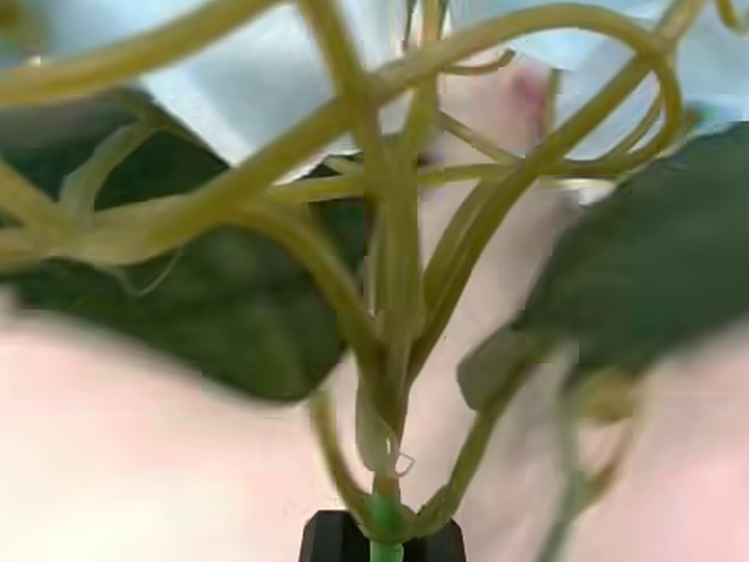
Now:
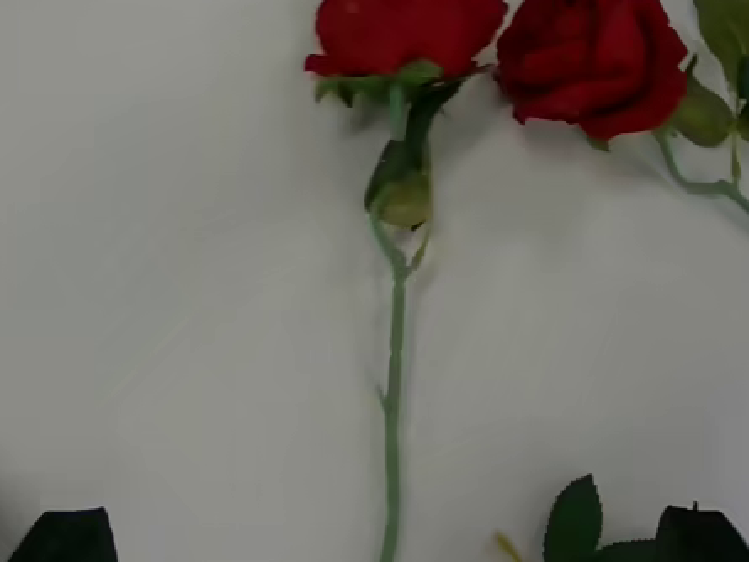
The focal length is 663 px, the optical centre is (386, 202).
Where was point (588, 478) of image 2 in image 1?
out of view
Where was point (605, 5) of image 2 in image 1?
out of view
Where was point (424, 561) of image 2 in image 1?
out of view
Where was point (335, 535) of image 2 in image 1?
out of view
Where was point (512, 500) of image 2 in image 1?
out of view
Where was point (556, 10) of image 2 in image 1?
out of view
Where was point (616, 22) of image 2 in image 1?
out of view
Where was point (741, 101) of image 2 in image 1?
out of view
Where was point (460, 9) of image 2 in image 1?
out of view
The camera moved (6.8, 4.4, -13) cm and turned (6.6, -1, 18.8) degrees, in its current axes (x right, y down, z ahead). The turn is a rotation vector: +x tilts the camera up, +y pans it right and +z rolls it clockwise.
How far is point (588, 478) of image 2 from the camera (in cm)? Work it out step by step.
Same point in image 1: out of view, so can't triangulate
Depth ≈ 30.1 cm
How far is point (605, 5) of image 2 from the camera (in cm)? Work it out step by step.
Same point in image 1: out of view, so can't triangulate
Depth ≈ 28.7 cm
